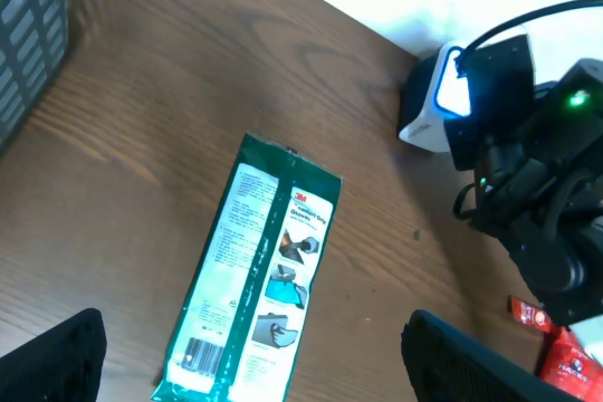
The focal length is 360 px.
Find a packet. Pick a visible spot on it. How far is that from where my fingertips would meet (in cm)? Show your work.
Where the fingertips would meet: pixel (247, 329), depth ≈ 9.5 cm
Packet: pixel (235, 341), depth ≈ 37.3 cm
Ahead = object depth - fingertip depth = 37.3 - 9.5 = 27.8 cm
Right of the fingertips ≈ -1.6 cm
Down from the fingertips ≈ 11.0 cm
Total distance = sqrt(ahead^2 + right^2 + down^2) = sqrt(27.8^2 + (-1.6)^2 + 11.0^2) = 29.9 cm
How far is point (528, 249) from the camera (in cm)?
25.9
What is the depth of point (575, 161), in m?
0.24
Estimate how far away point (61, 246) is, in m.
0.35
